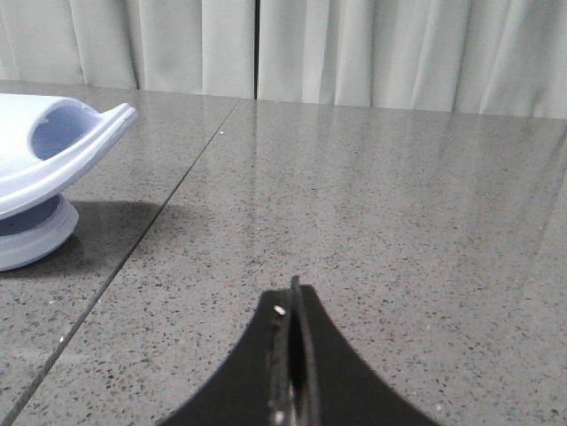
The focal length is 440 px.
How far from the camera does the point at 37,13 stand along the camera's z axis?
695mm

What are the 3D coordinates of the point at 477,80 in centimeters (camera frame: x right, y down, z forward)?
(31.1, -19.4, 69.7)

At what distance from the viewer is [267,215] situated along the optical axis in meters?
0.35

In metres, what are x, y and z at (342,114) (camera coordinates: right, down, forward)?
(0.093, -0.133, 0.662)

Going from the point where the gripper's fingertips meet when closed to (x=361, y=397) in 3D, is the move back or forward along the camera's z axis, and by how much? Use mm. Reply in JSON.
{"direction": "back", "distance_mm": 50}

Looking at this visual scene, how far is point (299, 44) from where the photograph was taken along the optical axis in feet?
2.26

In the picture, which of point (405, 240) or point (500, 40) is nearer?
point (405, 240)

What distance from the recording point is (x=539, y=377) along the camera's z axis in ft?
0.70

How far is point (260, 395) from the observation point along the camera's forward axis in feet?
0.22

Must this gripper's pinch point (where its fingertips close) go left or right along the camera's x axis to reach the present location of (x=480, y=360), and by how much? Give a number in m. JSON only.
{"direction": "right", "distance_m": 0.098}

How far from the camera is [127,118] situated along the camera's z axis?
266mm

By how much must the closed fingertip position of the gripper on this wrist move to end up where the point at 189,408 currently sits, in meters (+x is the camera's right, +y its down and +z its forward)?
(-0.017, -0.001, -0.051)

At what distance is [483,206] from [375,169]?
0.11 m

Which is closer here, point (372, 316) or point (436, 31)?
point (372, 316)

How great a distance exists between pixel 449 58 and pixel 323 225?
1.536 ft

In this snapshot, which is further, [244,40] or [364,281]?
[244,40]

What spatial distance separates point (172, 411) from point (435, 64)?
0.64 meters

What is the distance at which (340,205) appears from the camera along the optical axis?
0.38 m

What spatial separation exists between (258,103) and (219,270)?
1.518 ft

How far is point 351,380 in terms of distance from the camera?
72 millimetres

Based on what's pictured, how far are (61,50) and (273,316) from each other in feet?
2.52

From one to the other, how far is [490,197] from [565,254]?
9.8 cm

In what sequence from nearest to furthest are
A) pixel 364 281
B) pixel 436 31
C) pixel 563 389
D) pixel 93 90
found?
pixel 563 389, pixel 364 281, pixel 436 31, pixel 93 90

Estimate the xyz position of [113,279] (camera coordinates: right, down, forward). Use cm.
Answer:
(-10.1, 4.6, 26.6)

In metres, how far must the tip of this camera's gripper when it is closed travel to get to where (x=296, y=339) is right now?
0.03

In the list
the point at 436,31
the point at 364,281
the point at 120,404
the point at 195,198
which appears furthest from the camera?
the point at 436,31

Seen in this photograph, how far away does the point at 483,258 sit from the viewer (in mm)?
310
